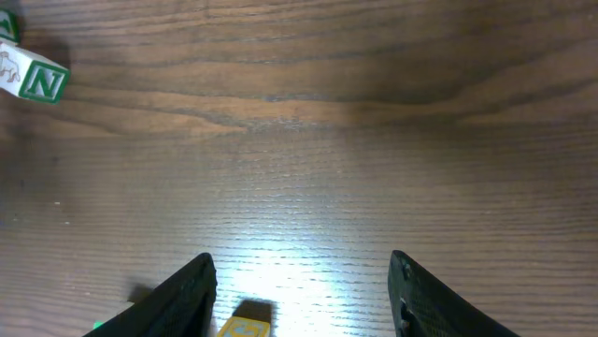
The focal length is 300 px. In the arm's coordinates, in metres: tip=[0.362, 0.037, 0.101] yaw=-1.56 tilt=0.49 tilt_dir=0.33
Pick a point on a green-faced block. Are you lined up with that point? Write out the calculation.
Green-faced block: pixel (47, 78)
Where the gripper would land: (324, 224)
Gap right in the picture ≈ -0.207 m
Gap up in the picture ≈ 0.105 m
Picture right, in the arm's axes = (cos(yaw), sin(yaw)) = (cos(-1.56), sin(-1.56)) = (0.011, -1.000)
Picture up, in the arm's axes = (-sin(yaw), cos(yaw)) = (1.000, 0.011)
Move = gap right · picture right + gap up · picture up = -0.207 · (0.011, -1.000) + 0.105 · (1.000, 0.011) = (0.103, 0.208) m
Goal = tip + move = (0.362, 0.037) + (0.103, 0.208) = (0.465, 0.245) m
Distance to move = √(0.103² + 0.208²) = 0.232 m
Lined up (within 0.02 m)? 0.232 ≥ 0.02, so no
